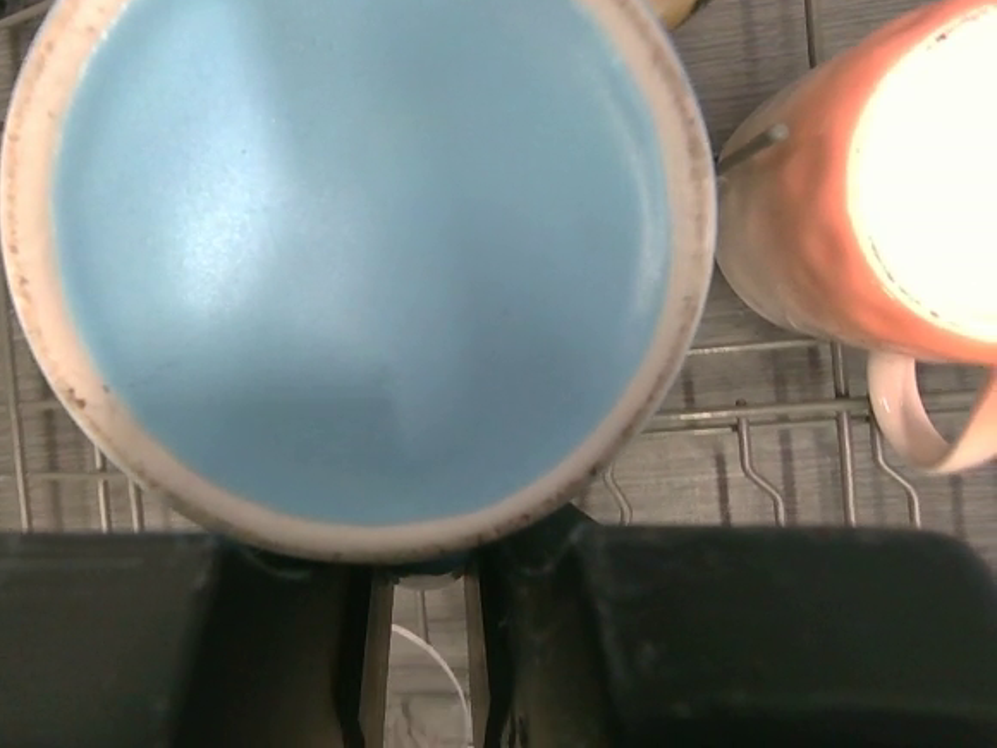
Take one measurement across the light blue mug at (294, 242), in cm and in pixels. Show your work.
Actual span: about 7.4 cm
Edge pixels: (2, 242), (712, 242)
Span in pixels = 712 - 2 = 710 px
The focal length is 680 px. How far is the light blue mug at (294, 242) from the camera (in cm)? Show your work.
Depth = focal length * actual span / span in pixels = 680 * 7.4 / 710 = 7.1 cm
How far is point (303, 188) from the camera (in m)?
0.069
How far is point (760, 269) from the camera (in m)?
0.193
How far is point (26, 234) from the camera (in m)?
0.069
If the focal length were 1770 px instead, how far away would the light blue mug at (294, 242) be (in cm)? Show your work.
Depth = focal length * actual span / span in pixels = 1770 * 7.4 / 710 = 18.4 cm
